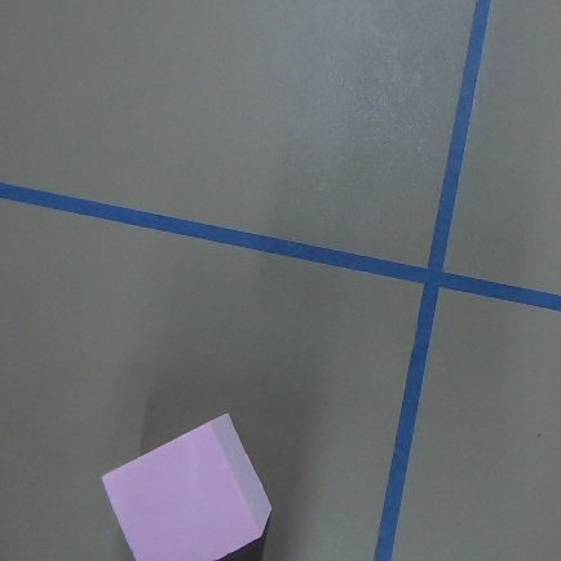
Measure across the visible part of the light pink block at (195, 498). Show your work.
True size ~ 7.4 cm
Edges: (124, 532), (254, 471)
Size in pixels = sqrt((254 - 124)**2 + (532 - 471)**2) = 144 px
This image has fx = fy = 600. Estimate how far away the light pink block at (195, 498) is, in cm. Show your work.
Depth = focal length * true size / size in pixels = 600 * 7.4 / 144 = 30.8 cm
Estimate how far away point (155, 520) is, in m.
0.298
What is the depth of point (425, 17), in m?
0.419
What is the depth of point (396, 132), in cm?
40.3
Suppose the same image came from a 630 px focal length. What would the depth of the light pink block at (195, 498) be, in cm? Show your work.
Depth = focal length * true size / size in pixels = 630 * 7.4 / 144 = 32.4 cm
